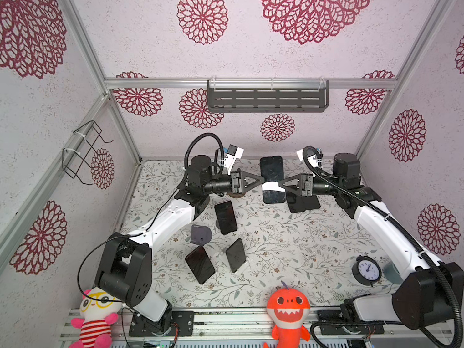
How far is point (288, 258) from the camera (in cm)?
90.0
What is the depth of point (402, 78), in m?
0.92
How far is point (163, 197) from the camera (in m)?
1.08
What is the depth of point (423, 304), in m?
0.41
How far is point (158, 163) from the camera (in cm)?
122.6
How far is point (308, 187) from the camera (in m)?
0.65
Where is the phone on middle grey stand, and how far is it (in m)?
(225, 216), 0.905 m
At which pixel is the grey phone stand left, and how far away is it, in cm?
(201, 235), 90.6 cm
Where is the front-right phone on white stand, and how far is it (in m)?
(235, 254), 0.932 m
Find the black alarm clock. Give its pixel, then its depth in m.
(365, 271), 0.838 m
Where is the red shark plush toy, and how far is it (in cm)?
(288, 309), 70.5 cm
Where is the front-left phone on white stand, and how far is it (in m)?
(203, 268), 0.981 m
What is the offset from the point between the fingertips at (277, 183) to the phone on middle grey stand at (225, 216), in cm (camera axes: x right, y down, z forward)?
-17.1, 12.9, 18.6
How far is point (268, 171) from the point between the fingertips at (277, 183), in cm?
4.8
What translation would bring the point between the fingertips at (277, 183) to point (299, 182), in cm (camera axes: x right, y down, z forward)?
5.9, -0.3, -3.4
